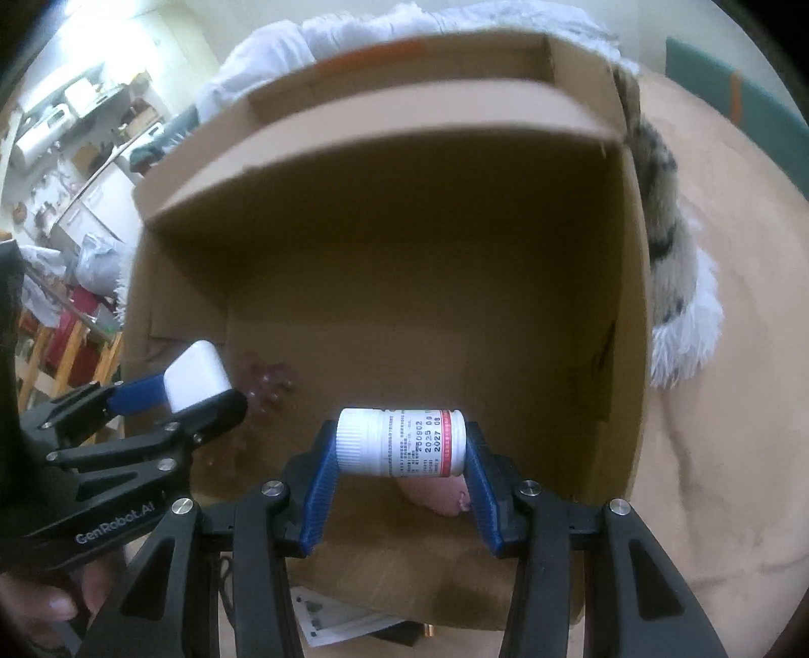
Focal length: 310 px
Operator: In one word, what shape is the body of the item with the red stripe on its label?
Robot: Cylindrical
Operator: Please estimate the real-world length of the white pill bottle at [400, 443], taking its longest visible dimension.
Robot: Approx. 1.8 in.
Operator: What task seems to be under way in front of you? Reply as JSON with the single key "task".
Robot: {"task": "moving small items into or out of a cardboard box"}
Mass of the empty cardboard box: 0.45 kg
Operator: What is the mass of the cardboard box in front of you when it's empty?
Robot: The empty cardboard box has a mass of 0.45 kg.
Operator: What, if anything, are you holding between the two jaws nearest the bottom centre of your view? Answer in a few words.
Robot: A small white bottle
Operator: Edge to edge, how wide is the white pill bottle at [400, 443]?
Robot: Approx. 1.0 in.
